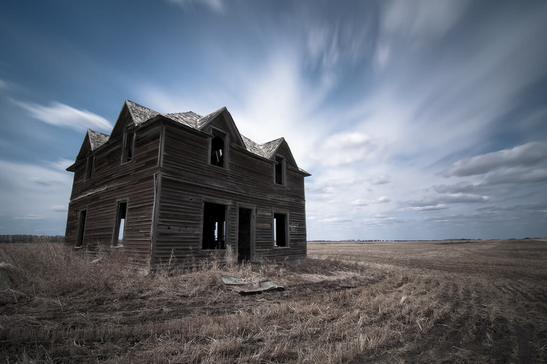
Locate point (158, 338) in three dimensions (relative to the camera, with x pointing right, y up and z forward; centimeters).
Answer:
(-186, -252, 402)

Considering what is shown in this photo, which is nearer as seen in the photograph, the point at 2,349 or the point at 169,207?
the point at 2,349

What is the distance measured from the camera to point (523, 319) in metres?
5.74

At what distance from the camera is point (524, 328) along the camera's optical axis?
5.17 metres

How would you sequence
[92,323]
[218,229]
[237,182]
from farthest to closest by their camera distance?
[218,229] → [237,182] → [92,323]

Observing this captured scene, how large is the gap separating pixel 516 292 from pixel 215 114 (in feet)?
46.1

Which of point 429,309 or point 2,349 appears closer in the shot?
point 2,349

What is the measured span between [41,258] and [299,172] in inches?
561

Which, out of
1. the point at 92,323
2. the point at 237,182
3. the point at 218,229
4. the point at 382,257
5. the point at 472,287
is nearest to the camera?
the point at 92,323

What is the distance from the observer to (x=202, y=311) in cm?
575

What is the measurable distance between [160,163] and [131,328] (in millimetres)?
7017

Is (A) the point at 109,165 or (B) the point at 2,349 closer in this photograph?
(B) the point at 2,349

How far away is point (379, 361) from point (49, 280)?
27.1 ft

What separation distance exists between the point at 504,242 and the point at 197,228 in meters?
87.0

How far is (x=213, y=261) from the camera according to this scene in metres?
11.1

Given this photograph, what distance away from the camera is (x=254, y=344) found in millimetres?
3906

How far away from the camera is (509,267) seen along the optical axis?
1575 centimetres

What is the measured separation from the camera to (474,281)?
10586 mm

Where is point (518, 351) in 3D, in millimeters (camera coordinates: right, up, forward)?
(4035, -2785, 4094)

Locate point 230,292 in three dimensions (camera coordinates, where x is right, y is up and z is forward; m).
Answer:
(-1.33, -3.42, 7.70)

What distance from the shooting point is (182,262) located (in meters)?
10.2

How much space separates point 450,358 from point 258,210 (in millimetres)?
11190

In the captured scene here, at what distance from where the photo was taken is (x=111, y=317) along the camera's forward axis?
16.3 ft
